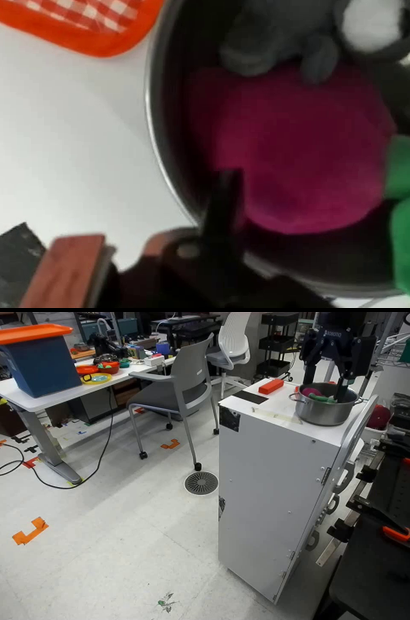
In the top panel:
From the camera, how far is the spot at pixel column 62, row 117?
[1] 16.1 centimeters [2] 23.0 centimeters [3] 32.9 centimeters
2
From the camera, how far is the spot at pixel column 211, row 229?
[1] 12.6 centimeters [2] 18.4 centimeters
1
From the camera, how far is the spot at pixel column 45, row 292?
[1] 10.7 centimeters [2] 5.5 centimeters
1
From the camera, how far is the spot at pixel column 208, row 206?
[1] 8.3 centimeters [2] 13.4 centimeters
2
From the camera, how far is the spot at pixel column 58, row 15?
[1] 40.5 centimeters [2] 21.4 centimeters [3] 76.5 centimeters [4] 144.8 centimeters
2
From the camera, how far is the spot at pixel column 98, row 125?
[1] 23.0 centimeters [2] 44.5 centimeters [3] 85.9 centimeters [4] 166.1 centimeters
1
